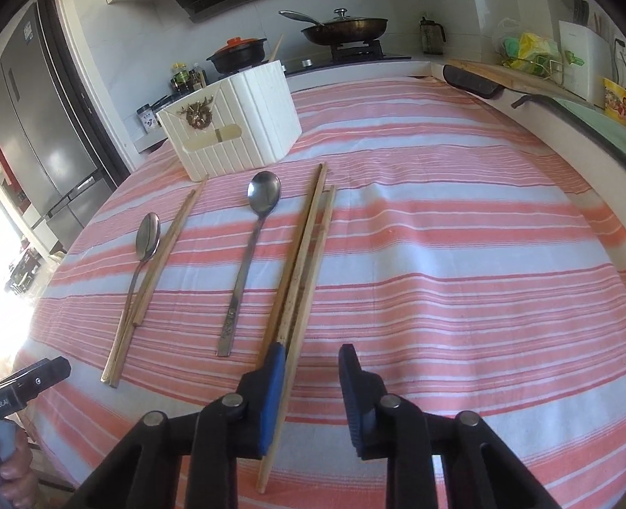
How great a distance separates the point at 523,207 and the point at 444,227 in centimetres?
8.7

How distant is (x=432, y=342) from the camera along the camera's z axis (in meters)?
0.119

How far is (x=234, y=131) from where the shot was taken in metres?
0.285

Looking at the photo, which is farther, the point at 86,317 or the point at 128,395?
the point at 86,317

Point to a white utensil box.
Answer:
[233, 129]

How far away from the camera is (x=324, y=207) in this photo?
223 millimetres

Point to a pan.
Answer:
[343,27]

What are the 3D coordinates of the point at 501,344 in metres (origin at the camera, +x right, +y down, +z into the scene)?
(0.101, 0.045, 0.108)

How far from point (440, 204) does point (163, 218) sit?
0.314 meters

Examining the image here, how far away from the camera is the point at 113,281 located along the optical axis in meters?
0.239

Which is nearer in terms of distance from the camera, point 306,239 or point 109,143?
point 306,239

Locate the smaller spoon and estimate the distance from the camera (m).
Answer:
[251, 249], 0.208 m

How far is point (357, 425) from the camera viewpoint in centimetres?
6.7

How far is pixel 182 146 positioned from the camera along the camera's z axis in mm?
311

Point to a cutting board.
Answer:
(512, 76)

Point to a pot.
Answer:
(239, 54)

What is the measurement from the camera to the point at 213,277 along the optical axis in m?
0.197

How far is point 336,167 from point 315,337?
19.2 centimetres

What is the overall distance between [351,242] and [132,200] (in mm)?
436

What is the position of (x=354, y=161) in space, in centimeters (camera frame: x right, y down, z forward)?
(4.5, -10.1, 27.0)

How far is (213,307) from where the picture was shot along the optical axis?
0.174m
